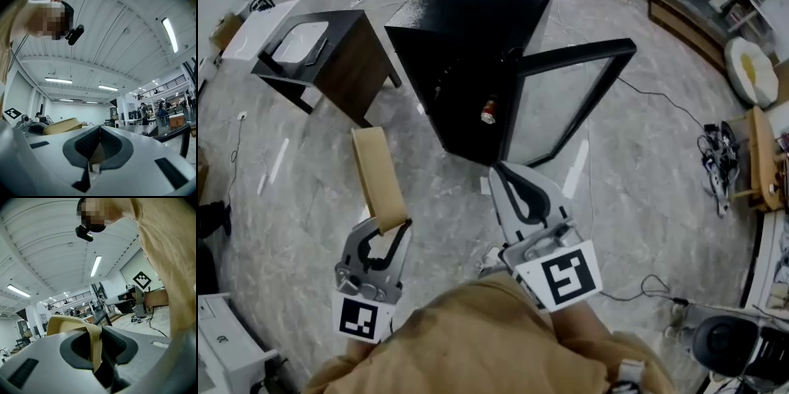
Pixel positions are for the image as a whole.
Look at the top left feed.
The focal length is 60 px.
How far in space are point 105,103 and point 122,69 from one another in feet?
13.704

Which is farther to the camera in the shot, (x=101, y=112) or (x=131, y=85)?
(x=101, y=112)

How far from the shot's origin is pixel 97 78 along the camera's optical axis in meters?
2.716

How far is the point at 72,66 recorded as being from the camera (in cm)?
191.3

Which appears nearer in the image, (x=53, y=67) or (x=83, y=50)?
(x=83, y=50)

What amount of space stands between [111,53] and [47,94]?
5409mm

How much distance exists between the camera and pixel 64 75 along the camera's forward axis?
2.339 metres

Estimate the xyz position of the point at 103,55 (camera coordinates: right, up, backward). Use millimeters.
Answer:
(159, 1313, -1521)

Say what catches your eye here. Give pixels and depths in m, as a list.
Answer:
- container (61, 125): 0.182 m

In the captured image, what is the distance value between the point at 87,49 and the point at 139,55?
1.647 metres

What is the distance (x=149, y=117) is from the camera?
234.8 cm

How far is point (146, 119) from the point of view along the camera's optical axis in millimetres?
2166

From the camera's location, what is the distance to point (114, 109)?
490.8 cm

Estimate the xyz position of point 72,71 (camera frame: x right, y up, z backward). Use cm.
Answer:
(-107.6, 107.4, -215.9)

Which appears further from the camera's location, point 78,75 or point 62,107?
point 62,107

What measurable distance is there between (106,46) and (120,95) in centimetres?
353.1

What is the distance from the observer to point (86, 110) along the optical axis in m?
5.698

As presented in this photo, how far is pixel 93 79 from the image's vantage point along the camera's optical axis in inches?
109.07
